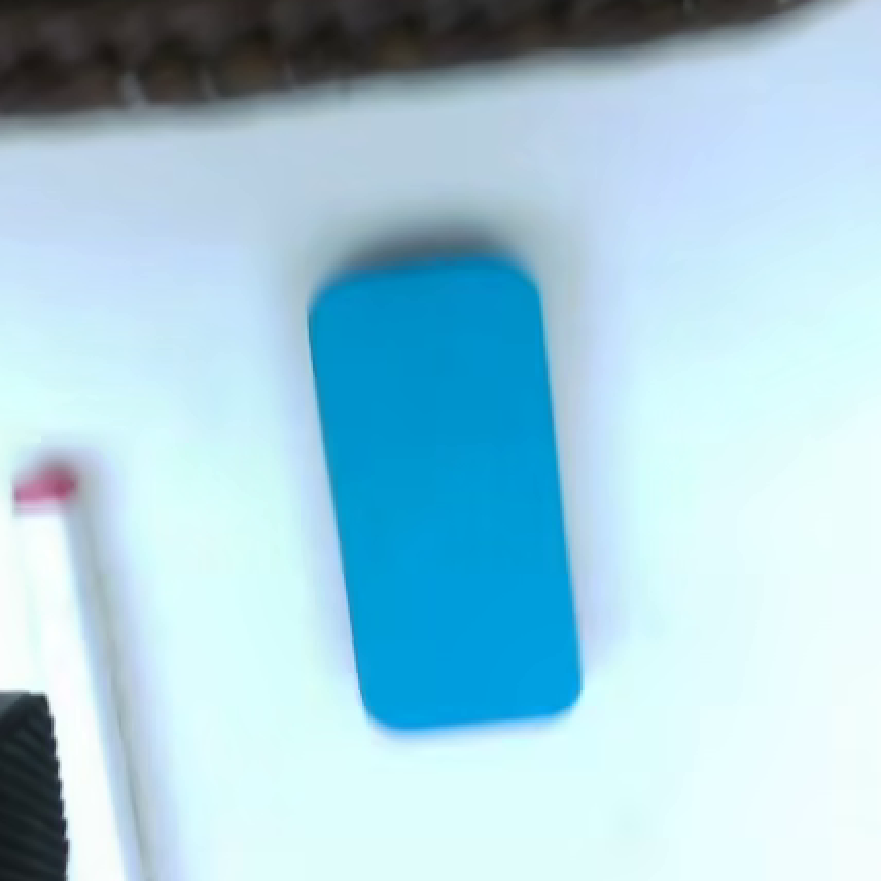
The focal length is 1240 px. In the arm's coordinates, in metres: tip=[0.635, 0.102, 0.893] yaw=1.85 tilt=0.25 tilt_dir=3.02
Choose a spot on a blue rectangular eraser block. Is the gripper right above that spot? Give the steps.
Blue rectangular eraser block: at (441, 499)
Going straight down, the gripper lands at: (395, 444)
Error right in the picture ≈ 0.010 m
Error up in the picture ≈ -0.012 m
Picture right, in the arm's axes = (cos(yaw), sin(yaw)) = (cos(1.85), sin(1.85)) = (-0.276, 0.961)
Picture up, in the arm's axes = (-sin(yaw), cos(yaw)) = (-0.961, -0.276)
Move = error right × picture right + error up × picture up = 0.010 × (-0.276, 0.961) + (-0.012) × (-0.961, -0.276) = (0.009, 0.013) m
New position = tip + move = (0.635, 0.102) + (0.009, 0.013) = (0.644, 0.115) m
Length of the move = √(0.009² + 0.013²) = 0.016 m
Lined up (within 0.02 m)? 0.016 < 0.02, so yes
